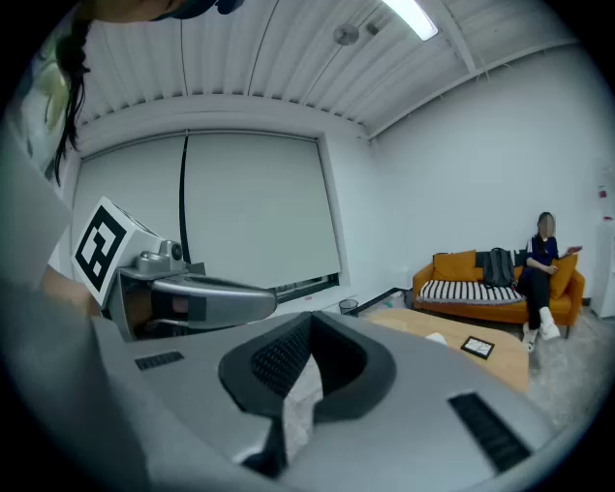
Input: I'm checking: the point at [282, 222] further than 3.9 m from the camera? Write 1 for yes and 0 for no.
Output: 0
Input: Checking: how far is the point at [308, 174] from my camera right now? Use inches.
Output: Depth: 70.2 in.
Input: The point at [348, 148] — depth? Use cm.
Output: I'd estimate 188.6 cm.
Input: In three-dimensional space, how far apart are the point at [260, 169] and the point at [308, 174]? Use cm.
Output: I get 61.9 cm.
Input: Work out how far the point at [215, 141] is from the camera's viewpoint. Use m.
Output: It's about 1.340 m away.
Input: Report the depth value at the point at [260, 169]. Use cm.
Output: About 154.7 cm.
